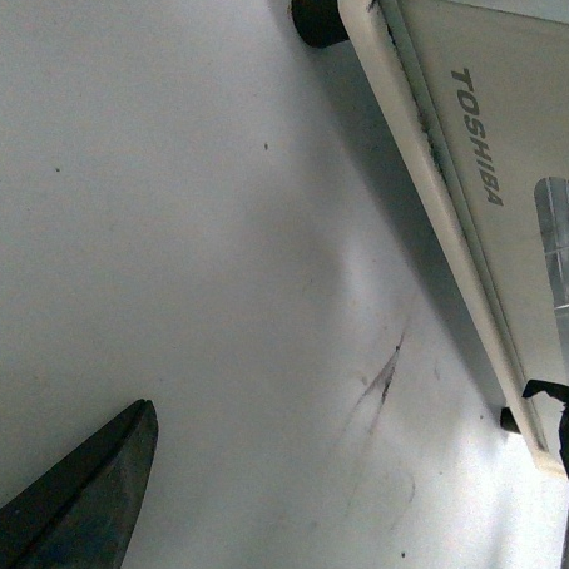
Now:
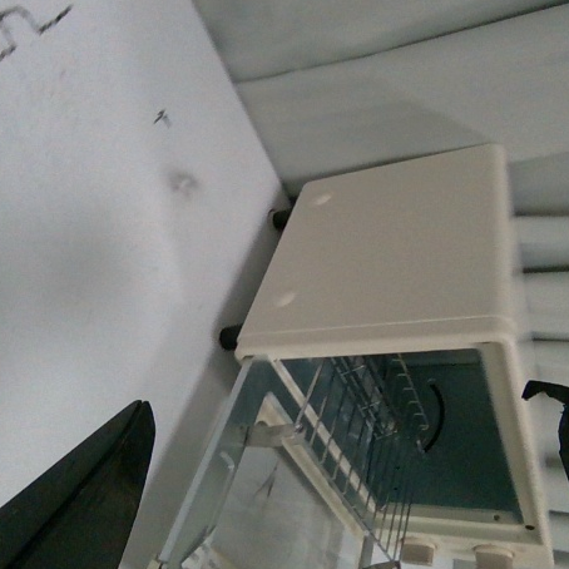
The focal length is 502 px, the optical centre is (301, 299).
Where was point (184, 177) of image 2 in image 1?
out of view
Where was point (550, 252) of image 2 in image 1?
out of view
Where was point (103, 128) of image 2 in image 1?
out of view
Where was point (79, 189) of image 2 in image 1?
out of view
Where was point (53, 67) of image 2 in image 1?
out of view
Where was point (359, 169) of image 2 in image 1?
out of view
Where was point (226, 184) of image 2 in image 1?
out of view
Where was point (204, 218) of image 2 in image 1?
out of view
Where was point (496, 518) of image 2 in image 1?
out of view
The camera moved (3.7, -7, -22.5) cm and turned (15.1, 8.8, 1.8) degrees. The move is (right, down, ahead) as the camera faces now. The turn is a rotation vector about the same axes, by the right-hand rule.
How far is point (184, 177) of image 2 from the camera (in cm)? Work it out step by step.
In image 1: out of view, so can't triangulate
Estimated depth ~ 36.3 cm
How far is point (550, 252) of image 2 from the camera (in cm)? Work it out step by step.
In image 1: out of view, so can't triangulate
Estimated depth ~ 43.5 cm
